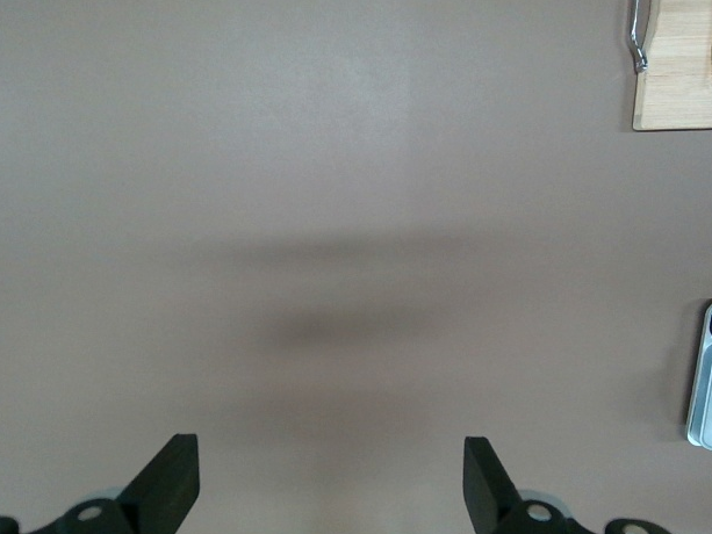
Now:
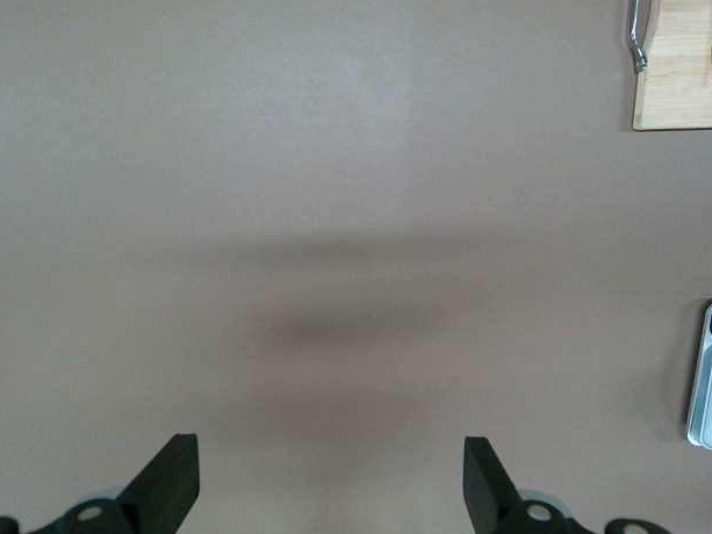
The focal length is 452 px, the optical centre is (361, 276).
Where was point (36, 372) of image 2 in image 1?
[37, 372]
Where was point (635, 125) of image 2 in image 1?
[635, 126]
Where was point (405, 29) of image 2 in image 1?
[406, 30]
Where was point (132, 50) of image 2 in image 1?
[133, 50]
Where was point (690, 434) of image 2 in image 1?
[690, 434]
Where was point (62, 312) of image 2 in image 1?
[62, 312]
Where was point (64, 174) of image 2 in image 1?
[65, 174]
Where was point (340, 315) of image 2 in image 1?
[341, 315]
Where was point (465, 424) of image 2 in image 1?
[465, 424]
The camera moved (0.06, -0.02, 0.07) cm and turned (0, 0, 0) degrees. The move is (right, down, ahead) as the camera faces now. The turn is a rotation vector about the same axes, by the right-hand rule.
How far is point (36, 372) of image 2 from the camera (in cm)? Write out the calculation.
In image 1: (37, 372)
Lens distortion: small
Corrected for the turn = (37, 372) rotated by (0, 0, 0) degrees = (37, 372)
Parallax in x = 37 - 36 = 1 px, too small to triangulate
Estimated depth ≈ 54.6 cm
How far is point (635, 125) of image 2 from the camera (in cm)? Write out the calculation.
In image 1: (635, 126)
Lens distortion: small
Corrected for the turn = (635, 126) rotated by (0, 0, 0) degrees = (635, 126)
Parallax in y = 126 - 125 = 1 px, too small to triangulate
Estimated depth ≈ 49.5 cm
